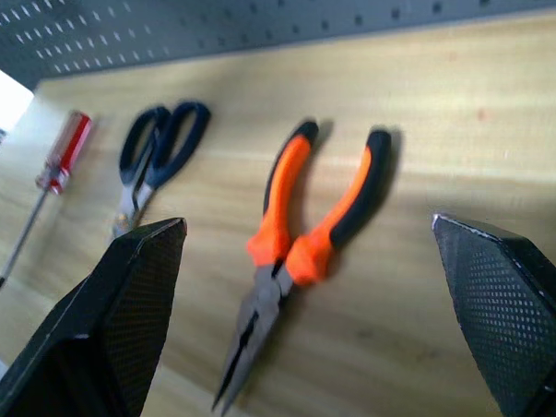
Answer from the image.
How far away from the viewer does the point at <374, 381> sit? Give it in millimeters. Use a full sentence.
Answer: Measured from the camera, the point at <374, 381> is 151 mm away.
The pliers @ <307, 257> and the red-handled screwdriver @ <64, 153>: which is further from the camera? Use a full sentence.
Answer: Out of the pliers @ <307, 257> and the red-handled screwdriver @ <64, 153>, the one further from the camera is the red-handled screwdriver.
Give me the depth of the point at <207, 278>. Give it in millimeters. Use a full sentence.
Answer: Seen from the camera, the point at <207, 278> lies at a depth of 221 mm.
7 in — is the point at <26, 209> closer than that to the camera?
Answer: nope
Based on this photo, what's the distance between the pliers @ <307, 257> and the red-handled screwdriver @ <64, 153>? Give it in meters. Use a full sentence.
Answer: A string stretched from the pliers @ <307, 257> to the red-handled screwdriver @ <64, 153> would measure 0.300 m.
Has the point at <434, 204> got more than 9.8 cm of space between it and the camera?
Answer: yep
